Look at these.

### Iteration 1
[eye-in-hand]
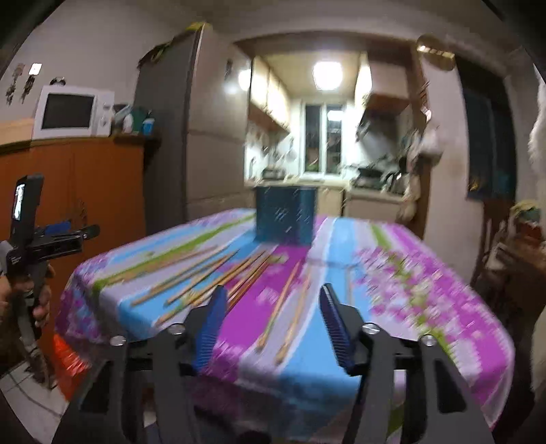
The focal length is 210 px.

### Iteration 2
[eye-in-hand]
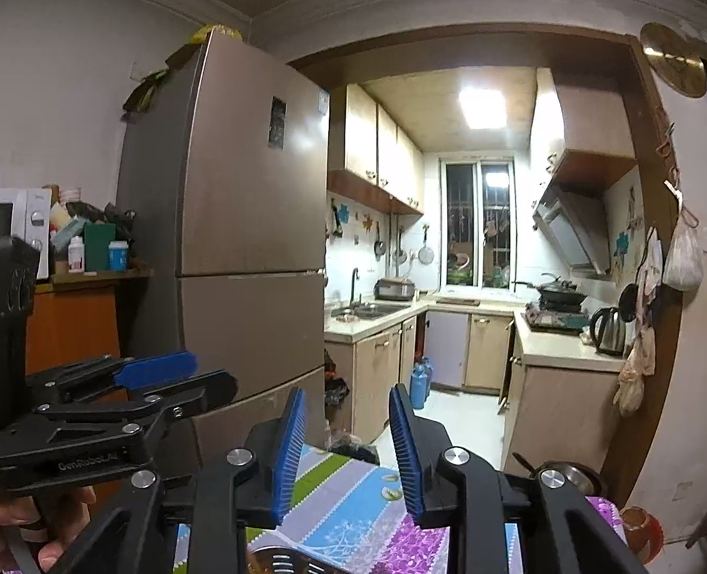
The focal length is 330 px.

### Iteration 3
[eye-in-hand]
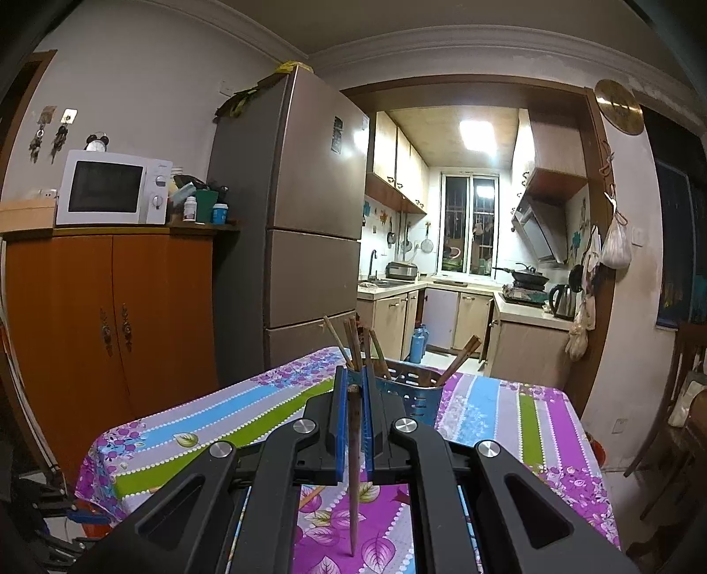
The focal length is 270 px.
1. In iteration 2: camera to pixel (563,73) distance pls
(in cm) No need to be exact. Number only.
102
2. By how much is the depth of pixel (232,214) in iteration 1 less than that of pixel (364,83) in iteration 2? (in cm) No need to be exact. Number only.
102

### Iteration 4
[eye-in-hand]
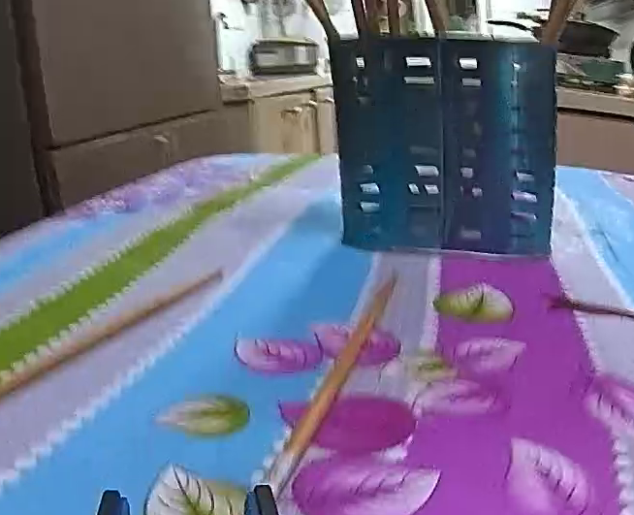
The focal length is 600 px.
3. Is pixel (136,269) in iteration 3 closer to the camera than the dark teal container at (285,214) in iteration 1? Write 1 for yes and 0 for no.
0
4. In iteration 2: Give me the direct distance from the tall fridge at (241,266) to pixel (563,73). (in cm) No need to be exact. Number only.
157
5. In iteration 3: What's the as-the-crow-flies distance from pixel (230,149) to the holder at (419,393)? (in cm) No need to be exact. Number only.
125
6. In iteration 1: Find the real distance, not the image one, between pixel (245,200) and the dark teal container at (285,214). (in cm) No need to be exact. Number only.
102
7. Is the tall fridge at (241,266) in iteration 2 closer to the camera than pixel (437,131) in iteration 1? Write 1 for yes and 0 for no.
1
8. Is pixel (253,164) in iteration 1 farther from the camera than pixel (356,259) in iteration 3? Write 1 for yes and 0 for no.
1
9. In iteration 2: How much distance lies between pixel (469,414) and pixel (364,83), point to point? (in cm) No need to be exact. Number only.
252
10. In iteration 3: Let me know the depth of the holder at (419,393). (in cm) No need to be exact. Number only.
34
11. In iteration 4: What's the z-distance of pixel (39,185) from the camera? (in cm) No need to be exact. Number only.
84
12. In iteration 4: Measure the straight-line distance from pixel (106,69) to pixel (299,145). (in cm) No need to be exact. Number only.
127
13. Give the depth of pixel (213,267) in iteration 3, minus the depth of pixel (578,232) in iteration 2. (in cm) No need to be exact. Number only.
-43
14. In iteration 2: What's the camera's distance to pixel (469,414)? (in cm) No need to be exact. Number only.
232
